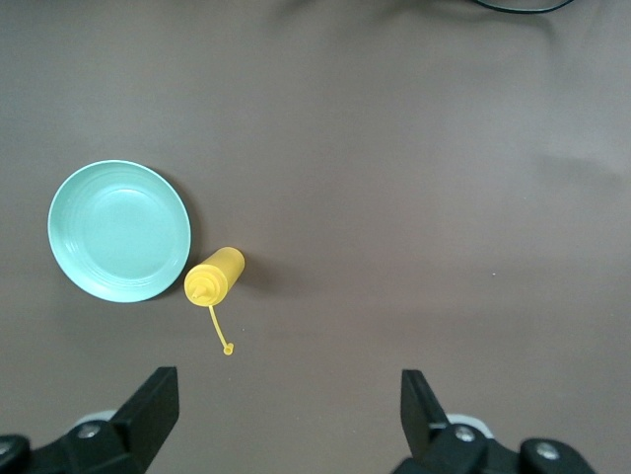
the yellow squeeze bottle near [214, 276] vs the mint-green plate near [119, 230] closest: the yellow squeeze bottle
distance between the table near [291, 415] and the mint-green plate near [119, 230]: 38.2 cm
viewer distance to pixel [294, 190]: 54.4 cm
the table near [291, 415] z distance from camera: 59.6 cm
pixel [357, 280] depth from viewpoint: 56.2 cm
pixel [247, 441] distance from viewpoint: 60.4 cm
